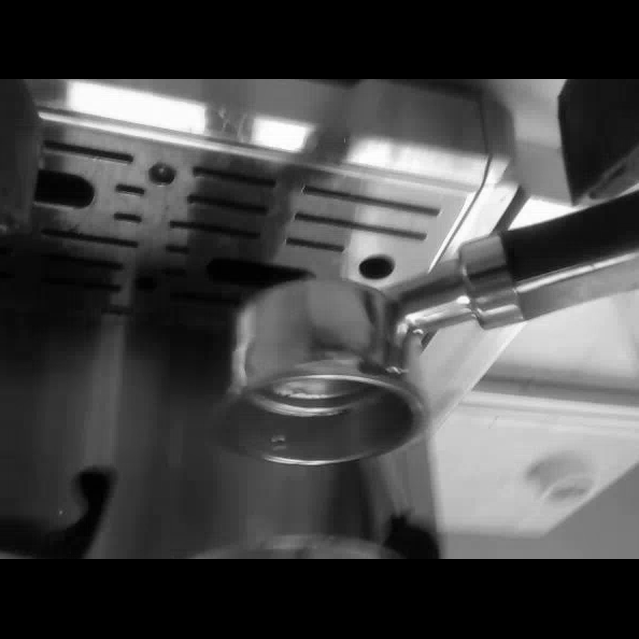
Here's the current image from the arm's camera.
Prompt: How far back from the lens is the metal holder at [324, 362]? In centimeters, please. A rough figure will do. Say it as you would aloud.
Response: Seventeen centimetres

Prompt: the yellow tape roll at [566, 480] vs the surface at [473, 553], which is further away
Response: The surface at [473, 553]

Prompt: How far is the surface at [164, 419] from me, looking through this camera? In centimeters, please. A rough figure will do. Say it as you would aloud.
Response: Thirty-two centimetres

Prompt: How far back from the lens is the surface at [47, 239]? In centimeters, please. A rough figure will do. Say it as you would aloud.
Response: Thirty centimetres

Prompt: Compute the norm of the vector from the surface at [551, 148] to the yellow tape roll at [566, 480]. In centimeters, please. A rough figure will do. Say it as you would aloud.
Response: Thirty-eight centimetres

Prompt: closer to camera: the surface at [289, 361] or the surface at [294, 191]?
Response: The surface at [289, 361]

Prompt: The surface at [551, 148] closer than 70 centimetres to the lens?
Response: Yes

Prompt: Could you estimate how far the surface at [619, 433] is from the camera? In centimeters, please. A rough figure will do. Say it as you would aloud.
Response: Fifty-six centimetres

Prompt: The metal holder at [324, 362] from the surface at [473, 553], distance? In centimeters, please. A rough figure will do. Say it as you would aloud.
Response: Sixty-six centimetres

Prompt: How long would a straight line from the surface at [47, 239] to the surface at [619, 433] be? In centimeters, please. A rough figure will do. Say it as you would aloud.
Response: Forty-seven centimetres

